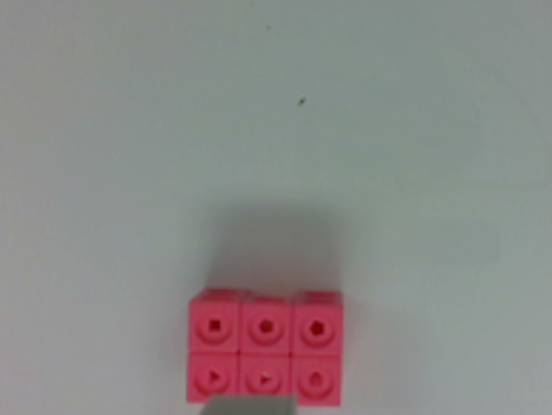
Give me the depth of the spot at pixel (533, 95). Answer in centimeters. Return JSON.

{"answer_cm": 36.3}

Using depth, how far is the spot at pixel (533, 95) from the spot at pixel (519, 233) in centimeters? Return JSON.

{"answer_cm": 5.8}

Tell me the distance between the camera and the spot at pixel (224, 115). Answer in centimeters. Return JSON.

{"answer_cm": 37.2}

How far off is the spot at pixel (38, 221) from the spot at pixel (224, 115) in centimeters? Return JSON.

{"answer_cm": 9.0}

Where along the depth axis is the spot at pixel (52, 164), counting from the camera in centimeters? Return JSON.

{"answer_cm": 37.8}

What's the as-the-crow-flies distance from the spot at pixel (436, 78) to the spot at pixel (410, 259) in centimeters? Return JSON.

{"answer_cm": 7.7}

Please report the distance between the lens and the spot at pixel (519, 233). Answer in centimeters. Return JSON.

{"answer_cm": 36.6}

